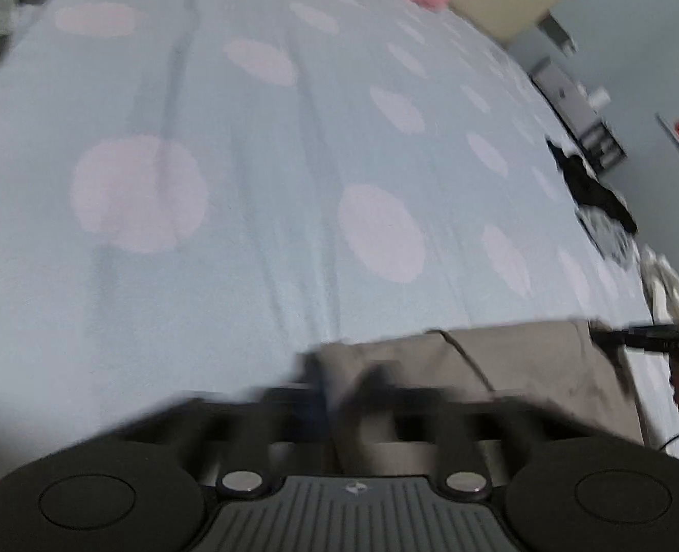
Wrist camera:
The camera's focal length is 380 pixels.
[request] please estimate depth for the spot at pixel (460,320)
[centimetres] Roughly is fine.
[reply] about 24 cm
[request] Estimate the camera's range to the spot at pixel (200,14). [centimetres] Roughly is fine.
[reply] about 27 cm
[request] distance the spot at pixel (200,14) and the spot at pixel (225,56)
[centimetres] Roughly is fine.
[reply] about 8 cm
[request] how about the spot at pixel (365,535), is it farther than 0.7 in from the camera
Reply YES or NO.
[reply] YES
